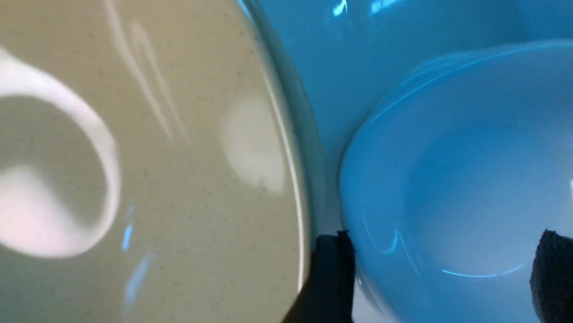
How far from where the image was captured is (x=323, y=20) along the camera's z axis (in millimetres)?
218

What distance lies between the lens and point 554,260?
0.101 meters

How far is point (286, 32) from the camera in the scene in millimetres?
221

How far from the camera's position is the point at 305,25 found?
21.9cm

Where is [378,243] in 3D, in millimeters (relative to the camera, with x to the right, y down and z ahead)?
(41, 35, 185)

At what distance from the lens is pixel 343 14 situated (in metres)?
0.216

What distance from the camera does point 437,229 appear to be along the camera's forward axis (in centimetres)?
19.0

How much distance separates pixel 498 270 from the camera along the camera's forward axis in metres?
0.190

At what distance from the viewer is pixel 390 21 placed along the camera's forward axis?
213 millimetres

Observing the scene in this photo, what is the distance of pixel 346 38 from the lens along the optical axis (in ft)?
0.712
